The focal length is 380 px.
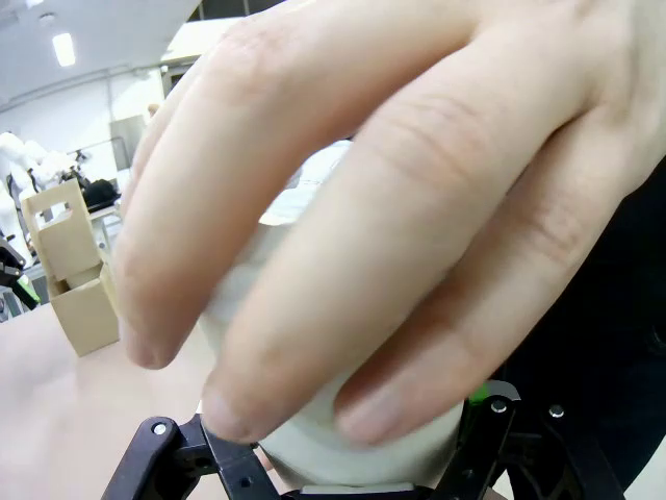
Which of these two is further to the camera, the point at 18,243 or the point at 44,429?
the point at 18,243

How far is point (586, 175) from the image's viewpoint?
6.7 centimetres

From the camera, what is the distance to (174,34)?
411.9 centimetres

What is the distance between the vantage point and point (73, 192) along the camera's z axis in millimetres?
458

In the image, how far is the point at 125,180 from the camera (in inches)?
218.47

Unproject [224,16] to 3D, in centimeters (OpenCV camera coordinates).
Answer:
(-190.6, -421.4, 546.3)

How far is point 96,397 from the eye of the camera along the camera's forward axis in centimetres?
34.0

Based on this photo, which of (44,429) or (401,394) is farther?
(44,429)

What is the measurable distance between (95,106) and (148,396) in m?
6.535

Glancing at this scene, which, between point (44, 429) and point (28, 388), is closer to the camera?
point (44, 429)

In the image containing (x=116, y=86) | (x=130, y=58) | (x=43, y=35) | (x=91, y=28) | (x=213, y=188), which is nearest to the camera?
(x=213, y=188)

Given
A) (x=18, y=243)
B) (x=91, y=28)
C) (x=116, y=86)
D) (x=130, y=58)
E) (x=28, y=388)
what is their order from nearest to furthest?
(x=28, y=388)
(x=18, y=243)
(x=91, y=28)
(x=130, y=58)
(x=116, y=86)

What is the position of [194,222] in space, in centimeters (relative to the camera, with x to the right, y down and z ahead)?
(-2.6, -0.7, 6.7)

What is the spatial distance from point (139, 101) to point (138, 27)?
2.234m

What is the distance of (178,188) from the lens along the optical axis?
2.60 inches

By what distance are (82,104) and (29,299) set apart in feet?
20.991

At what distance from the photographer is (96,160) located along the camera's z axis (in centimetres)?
523.3

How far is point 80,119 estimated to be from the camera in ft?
16.141

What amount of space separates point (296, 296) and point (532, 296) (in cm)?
4.8

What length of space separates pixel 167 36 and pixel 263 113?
5.477 m

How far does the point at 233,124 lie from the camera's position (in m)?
0.063

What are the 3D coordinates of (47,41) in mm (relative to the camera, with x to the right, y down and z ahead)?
(-3000, -2275, 2640)

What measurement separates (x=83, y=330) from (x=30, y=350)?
6.37 inches
